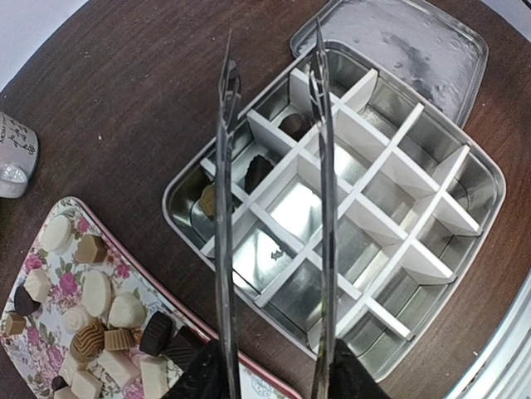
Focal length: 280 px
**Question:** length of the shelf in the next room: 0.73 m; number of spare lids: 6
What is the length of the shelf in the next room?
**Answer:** 0.73 m

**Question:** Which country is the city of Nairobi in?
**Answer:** Kenya

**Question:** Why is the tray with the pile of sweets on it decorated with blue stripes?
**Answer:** It isn't striped; the tray has a pattern of pink flowers.

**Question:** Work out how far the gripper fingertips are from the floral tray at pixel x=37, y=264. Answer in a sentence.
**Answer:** I'd put it at 27 cm.

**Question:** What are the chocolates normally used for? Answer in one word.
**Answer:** Eating

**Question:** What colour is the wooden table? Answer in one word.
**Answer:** Brown

